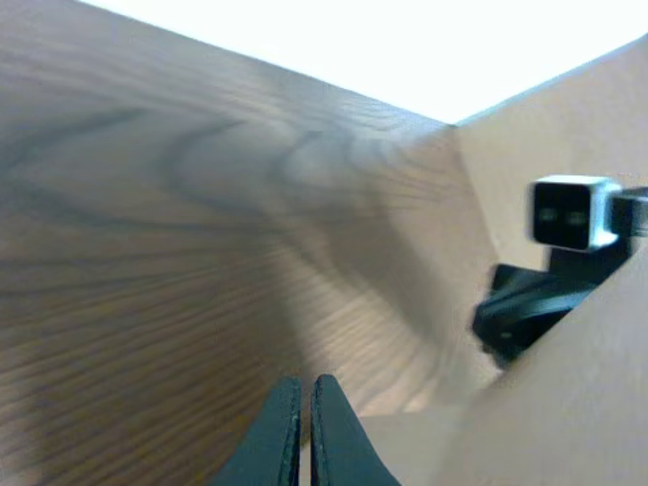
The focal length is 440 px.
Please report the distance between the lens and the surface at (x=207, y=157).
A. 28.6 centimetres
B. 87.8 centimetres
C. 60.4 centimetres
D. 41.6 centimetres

A. 28.6 centimetres

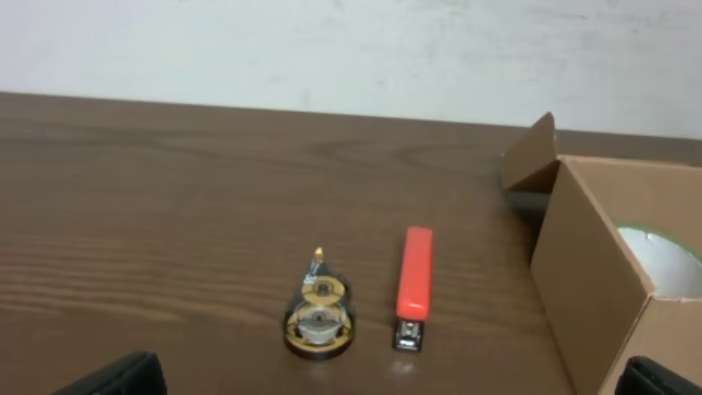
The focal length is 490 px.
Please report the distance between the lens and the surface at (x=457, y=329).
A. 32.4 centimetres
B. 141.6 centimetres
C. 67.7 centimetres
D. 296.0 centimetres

A. 32.4 centimetres

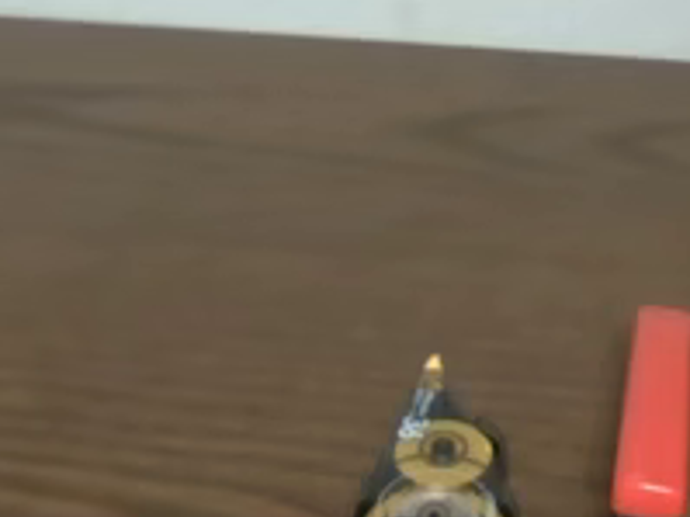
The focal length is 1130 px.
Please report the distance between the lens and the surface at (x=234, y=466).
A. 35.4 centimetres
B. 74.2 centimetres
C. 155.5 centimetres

A. 35.4 centimetres

